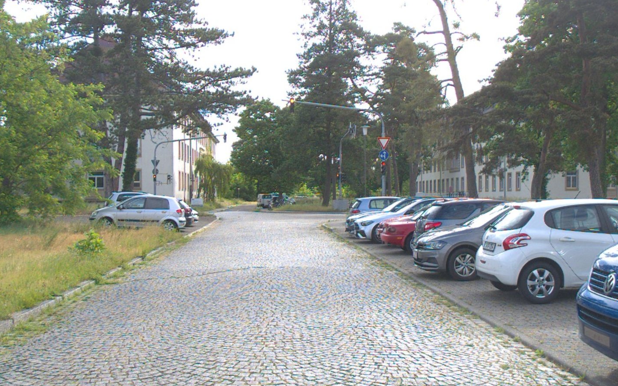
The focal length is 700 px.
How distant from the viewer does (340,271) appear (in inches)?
566

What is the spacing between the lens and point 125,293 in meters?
11.3

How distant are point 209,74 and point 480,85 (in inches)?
955

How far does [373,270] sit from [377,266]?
154cm

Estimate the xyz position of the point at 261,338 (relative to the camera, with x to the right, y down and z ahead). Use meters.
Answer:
(-0.50, 1.48, 7.42)

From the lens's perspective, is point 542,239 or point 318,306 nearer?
point 318,306

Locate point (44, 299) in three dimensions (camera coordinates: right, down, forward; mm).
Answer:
(-3798, 1461, 9978)

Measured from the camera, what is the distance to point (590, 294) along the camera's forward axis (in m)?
6.24

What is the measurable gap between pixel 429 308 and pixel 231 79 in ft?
132

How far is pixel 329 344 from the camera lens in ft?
23.5

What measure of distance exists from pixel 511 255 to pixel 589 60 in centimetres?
2019

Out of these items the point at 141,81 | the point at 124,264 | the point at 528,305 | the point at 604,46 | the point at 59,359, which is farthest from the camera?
the point at 141,81

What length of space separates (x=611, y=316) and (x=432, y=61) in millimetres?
40716

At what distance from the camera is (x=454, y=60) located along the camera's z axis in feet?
148

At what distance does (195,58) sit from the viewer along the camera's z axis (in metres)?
50.5

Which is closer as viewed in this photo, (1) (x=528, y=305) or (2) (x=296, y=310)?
(2) (x=296, y=310)

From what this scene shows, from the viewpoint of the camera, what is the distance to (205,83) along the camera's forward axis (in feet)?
160

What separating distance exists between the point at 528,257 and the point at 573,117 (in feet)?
62.3

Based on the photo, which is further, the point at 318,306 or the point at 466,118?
the point at 466,118

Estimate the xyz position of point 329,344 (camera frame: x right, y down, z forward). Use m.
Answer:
(0.21, 1.49, 7.21)

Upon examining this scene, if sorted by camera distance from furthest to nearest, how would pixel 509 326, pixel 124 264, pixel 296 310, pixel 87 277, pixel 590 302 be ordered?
1. pixel 124 264
2. pixel 87 277
3. pixel 296 310
4. pixel 509 326
5. pixel 590 302

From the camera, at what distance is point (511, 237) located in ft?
35.3

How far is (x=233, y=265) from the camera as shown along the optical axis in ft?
50.1
